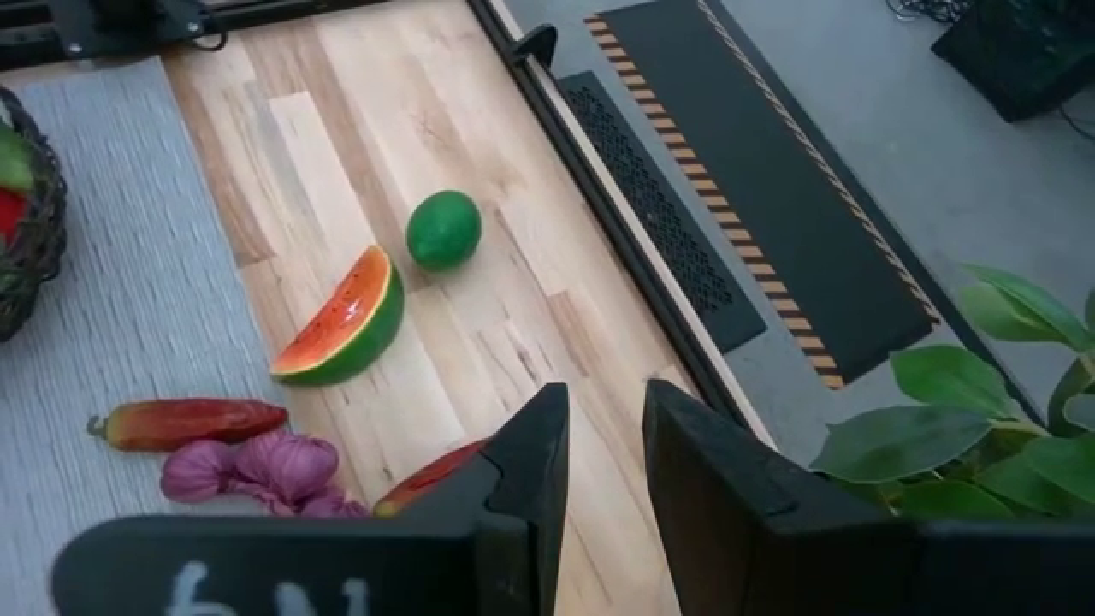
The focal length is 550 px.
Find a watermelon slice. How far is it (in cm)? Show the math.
Pixel: (348, 334)
Opposite edges: (306, 384), (398, 273)
Size in pixels = √((398 - 306)² + (384 - 273)²) = 144 px
True size ≈ 12.4 cm
Depth = focal length × true size / size in pixels = 550 × 12.4 / 144 = 47.4 cm
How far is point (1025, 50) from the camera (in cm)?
206.7
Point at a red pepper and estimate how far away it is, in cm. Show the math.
Pixel: (158, 425)
Opposite edges: (88, 425), (281, 425)
Size in pixels = 281 - 88 = 193 px
True size ≈ 14.7 cm
Depth = focal length × true size / size in pixels = 550 × 14.7 / 193 = 41.9 cm
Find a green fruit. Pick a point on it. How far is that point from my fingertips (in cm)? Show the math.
Where the fingertips would meet: at (606, 405), depth ≈ 10.9 cm
Green fruit: at (447, 221), depth ≈ 51.3 cm
Forward = object depth - fingertip depth = 51.3 - 10.9 = 40.4 cm
Right of the fingertips ≈ -10.9 cm
Down from the fingertips ≈ -10.2 cm
Total distance = √(forward² + right² + down²) = √(40.4² + (-10.9)² + (-10.2)²) = 43.1 cm
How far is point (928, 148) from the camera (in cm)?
201.5
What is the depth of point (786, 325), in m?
1.574
